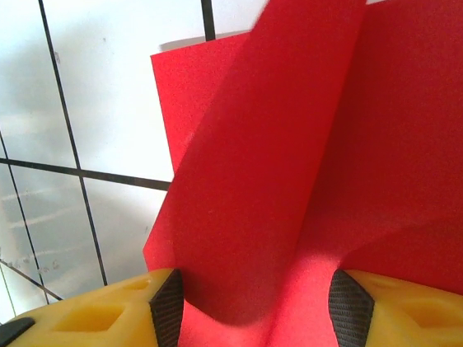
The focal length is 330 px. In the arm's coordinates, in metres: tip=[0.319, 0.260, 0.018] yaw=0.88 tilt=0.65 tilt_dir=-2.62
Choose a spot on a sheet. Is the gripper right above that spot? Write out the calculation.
Sheet: at (263, 143)
Going straight down, the gripper lands at: (261, 283)
Gap right in the picture ≈ 0.005 m
Gap up in the picture ≈ 0.041 m
Picture right, in the arm's axes = (cos(yaw), sin(yaw)) = (cos(0.88), sin(0.88)) = (0.637, 0.771)
Picture up, in the arm's axes = (-sin(yaw), cos(yaw)) = (-0.771, 0.637)
Move = gap right * picture right + gap up * picture up = 0.005 * (0.637, 0.771) + 0.041 * (-0.771, 0.637) = (-0.028, 0.030) m
New position = tip + move = (0.319, 0.260) + (-0.028, 0.030) = (0.291, 0.290) m
Length of the move = sqrt((-0.028)^2 + 0.030^2) = 0.041 m
Lined up (within 0.02 m)? 0.041 >= 0.02, so no
